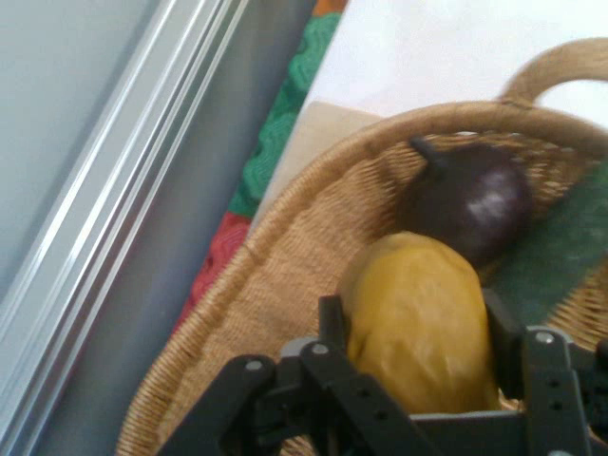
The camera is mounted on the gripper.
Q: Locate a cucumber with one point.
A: (551, 257)
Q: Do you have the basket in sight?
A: yes
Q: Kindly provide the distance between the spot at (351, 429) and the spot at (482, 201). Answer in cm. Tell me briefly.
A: About 22.8 centimeters apart.
